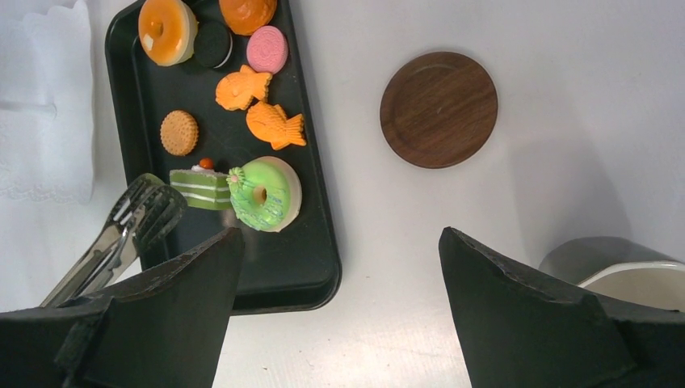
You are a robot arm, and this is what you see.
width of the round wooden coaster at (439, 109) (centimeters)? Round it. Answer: 9
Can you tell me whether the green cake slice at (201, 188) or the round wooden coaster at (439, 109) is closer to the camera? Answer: round wooden coaster
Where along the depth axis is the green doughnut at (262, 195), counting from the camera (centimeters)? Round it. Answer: 31
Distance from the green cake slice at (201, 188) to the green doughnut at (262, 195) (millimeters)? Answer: 66
